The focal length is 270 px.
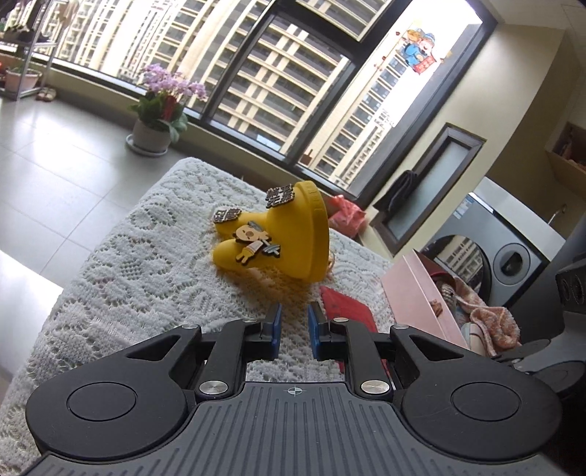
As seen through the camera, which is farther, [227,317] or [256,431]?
[227,317]

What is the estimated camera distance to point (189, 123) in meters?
1.60

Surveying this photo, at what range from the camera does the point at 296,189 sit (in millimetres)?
236

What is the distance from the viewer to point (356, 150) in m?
1.99

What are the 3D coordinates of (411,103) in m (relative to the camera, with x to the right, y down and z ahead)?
(0.908, -1.064, 1.789)

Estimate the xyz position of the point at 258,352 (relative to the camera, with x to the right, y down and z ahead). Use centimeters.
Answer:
(-1.3, 4.2, 9.7)

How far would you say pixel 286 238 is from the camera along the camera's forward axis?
224mm

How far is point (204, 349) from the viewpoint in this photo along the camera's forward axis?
0.287 feet

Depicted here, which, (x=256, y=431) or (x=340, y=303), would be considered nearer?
(x=256, y=431)

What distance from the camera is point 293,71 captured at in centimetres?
158.5

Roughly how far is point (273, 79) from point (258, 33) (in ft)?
1.14

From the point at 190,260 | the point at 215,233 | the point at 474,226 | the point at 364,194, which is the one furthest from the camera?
the point at 364,194

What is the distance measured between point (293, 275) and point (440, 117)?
2061mm

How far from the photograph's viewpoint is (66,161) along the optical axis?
92.2 centimetres

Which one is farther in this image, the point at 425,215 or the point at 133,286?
the point at 425,215

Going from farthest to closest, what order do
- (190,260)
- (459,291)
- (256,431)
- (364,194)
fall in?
1. (364,194)
2. (459,291)
3. (190,260)
4. (256,431)

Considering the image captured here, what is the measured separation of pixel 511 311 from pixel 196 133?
78.62 inches

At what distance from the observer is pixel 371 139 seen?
194.5cm

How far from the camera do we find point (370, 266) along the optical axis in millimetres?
404

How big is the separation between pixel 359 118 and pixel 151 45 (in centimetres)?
160.5

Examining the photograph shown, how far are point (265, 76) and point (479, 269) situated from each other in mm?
1678

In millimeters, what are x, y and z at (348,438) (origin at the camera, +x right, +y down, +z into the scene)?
(10, 38, 42)

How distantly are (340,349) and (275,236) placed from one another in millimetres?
141
